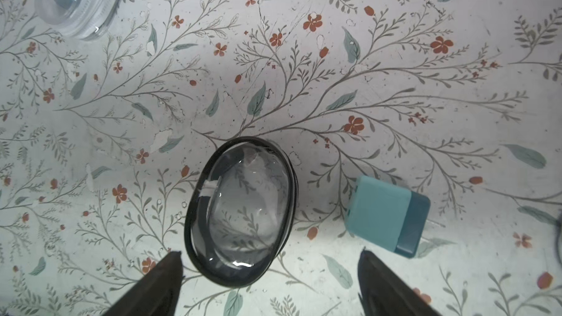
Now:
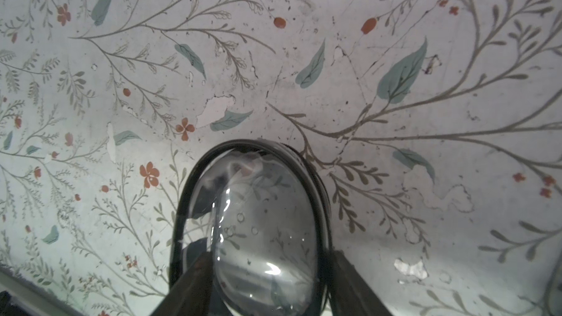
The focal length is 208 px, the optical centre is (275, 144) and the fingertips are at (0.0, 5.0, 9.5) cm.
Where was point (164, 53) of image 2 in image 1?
[124, 110]
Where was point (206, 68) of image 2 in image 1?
[153, 115]
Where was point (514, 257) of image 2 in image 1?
[322, 182]
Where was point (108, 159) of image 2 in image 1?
[88, 190]
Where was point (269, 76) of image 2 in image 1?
[190, 113]
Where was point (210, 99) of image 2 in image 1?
[157, 133]
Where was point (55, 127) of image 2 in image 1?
[42, 177]
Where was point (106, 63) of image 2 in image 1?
[83, 123]
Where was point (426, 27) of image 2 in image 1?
[263, 76]
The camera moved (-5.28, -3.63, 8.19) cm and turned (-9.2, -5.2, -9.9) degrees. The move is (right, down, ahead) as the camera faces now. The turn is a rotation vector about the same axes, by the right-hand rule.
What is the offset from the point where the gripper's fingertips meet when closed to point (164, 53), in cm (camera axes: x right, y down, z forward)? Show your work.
Match in image 1: (124, 110)
Lens distortion: small
Without the rotation = (124, 110) rotated by (9.2, 5.2, 9.9) degrees = (155, 54)
Shift in x = 155 - 164 = -9 px, too small to triangulate
Depth by eye ≈ 15.1 cm
Right of the camera ≈ -8.0 cm
Down from the camera ≈ -6.2 cm
Offset = (right, down, depth) - fingertips = (-8.0, -6.2, 15.1) - (0.0, 5.0, 9.5) = (-8.0, -11.2, 5.6) cm
Between the fingers? no
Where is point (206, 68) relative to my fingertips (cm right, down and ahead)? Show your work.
Match in image 1: (153, 115)
Lens distortion: small
Without the rotation = (153, 115) rotated by (9.2, 5.2, 9.9) degrees = (182, 63)
Shift in x = 182 - 206 = -24 px
Pixels from centre = 182 - 275 = -93 px
Depth = (focal length · move right - pixels from centre · move ahead) / shift = (208 · (-5.28) - (-93) · 8.19) / (-24) = (-1098.24 - (-761.67)) / (-24) = -336.57 / (-24) = 14.0 cm
Right of the camera ≈ -4.6 cm
Down from the camera ≈ -4.8 cm
Offset = (right, down, depth) - fingertips = (-4.6, -4.8, 14.0) - (0.0, 5.0, 9.5) = (-4.6, -9.8, 4.5) cm
Between the fingers? no
